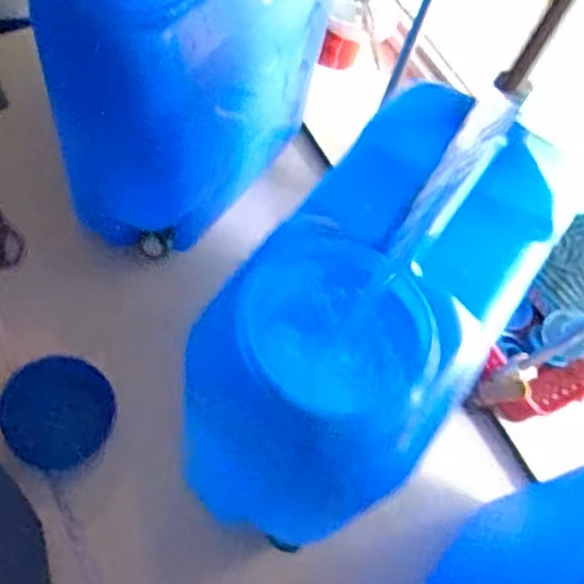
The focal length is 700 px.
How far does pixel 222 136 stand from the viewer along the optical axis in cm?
67.0

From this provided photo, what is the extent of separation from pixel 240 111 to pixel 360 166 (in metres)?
0.18

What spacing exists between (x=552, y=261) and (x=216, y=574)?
21.20 inches

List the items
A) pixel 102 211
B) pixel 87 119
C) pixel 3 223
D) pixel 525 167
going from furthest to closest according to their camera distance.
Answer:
pixel 3 223 → pixel 102 211 → pixel 87 119 → pixel 525 167

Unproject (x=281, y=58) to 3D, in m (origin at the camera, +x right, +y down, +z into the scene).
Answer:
(-0.011, -0.234, 0.700)

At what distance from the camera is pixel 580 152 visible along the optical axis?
853 mm

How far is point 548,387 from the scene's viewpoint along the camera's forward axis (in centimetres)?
87.2

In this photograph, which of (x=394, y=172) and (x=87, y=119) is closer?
(x=394, y=172)

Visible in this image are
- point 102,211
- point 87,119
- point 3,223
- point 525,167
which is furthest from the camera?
point 3,223

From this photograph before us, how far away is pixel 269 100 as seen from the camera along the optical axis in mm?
731

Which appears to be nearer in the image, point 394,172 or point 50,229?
point 394,172

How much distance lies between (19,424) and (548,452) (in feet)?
1.87

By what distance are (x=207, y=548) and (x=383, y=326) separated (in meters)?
0.34

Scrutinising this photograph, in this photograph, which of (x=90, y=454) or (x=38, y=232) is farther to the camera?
(x=38, y=232)

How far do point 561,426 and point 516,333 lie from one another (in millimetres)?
121

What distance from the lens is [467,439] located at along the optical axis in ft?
2.74

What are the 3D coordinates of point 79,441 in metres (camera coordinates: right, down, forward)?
(-0.224, 0.158, 0.728)

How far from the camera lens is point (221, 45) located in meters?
0.59

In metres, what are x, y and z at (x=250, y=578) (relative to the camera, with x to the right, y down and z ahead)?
(-0.043, 0.291, 0.725)

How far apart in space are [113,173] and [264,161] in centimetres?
17.6

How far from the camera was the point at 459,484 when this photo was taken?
2.703 ft

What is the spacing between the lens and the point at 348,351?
56.5 centimetres

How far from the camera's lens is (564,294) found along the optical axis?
2.938 ft
